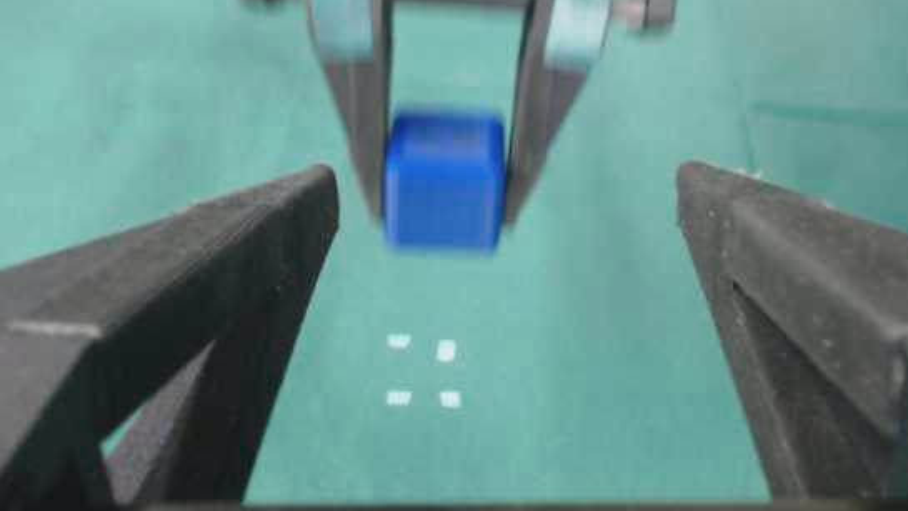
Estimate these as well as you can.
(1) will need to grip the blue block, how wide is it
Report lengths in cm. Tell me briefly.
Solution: Roughly 3.1 cm.
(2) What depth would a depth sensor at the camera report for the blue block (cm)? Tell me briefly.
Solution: 27.9 cm from the camera.
